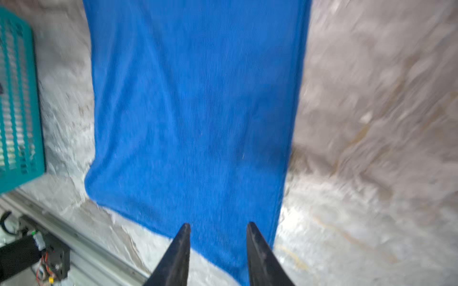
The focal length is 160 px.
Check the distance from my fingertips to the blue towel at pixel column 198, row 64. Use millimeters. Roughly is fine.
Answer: 149 millimeters.
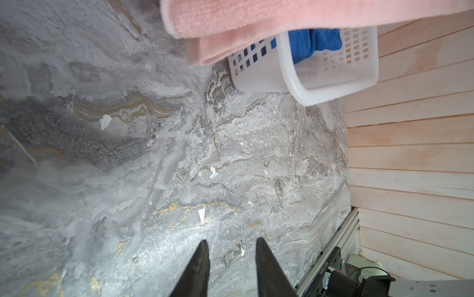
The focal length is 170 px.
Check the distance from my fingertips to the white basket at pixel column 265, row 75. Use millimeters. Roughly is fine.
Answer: 153 millimeters.
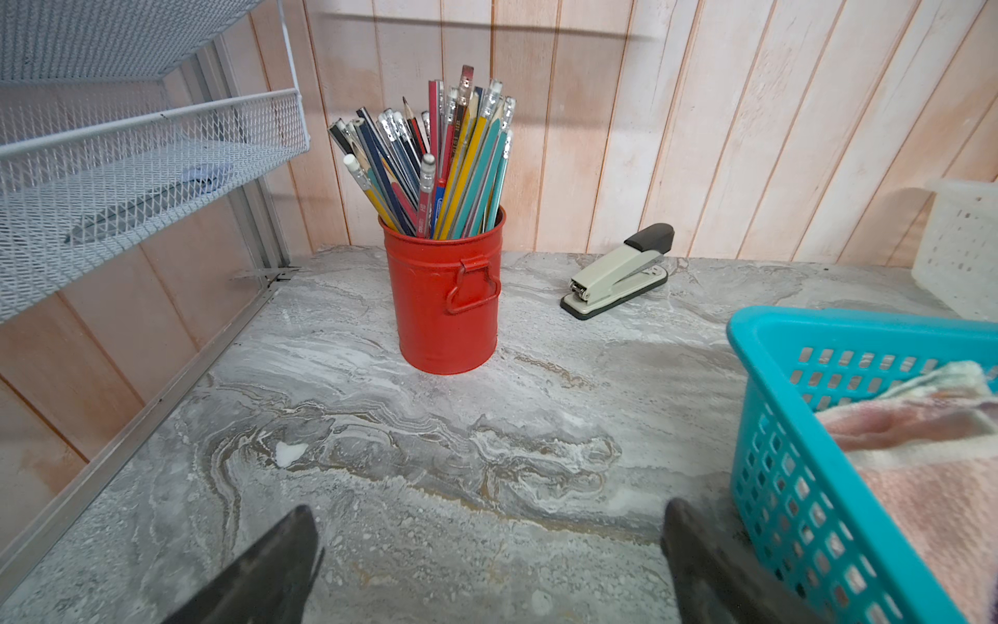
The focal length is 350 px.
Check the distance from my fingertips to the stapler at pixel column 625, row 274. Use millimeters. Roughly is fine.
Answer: 331 millimeters.
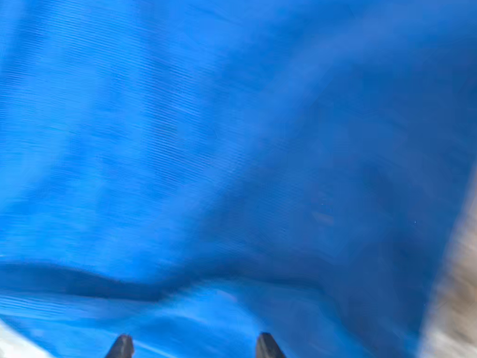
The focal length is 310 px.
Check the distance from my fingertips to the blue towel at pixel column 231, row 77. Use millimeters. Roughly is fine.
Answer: 89 millimeters.
